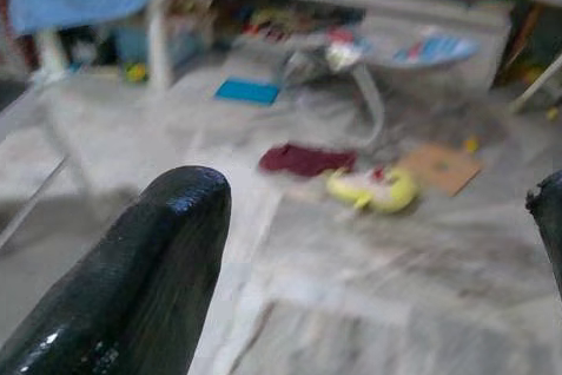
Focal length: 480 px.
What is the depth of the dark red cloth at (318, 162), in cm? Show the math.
Real size ≈ 26.6 cm
Endpoints: (264, 156), (354, 166)
Size in the image = √((354 - 264)² + (166 - 156)²) = 91 px
Distance = focal length · real size / size in the image = 480 · 26.6 / 91 = 140.3 cm
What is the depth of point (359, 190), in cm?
125.5
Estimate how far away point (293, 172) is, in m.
1.371
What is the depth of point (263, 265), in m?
1.085
